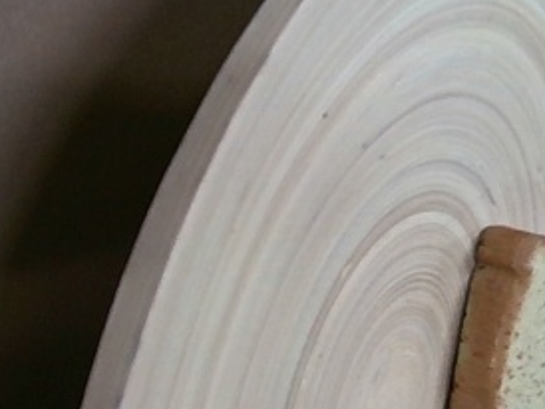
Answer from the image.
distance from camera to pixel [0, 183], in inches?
4.8

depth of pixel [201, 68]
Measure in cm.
15.8

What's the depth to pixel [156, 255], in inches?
4.0

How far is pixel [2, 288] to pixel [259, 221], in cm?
4.5

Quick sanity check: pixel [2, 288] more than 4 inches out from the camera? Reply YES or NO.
YES

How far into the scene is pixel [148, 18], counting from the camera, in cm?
14.4

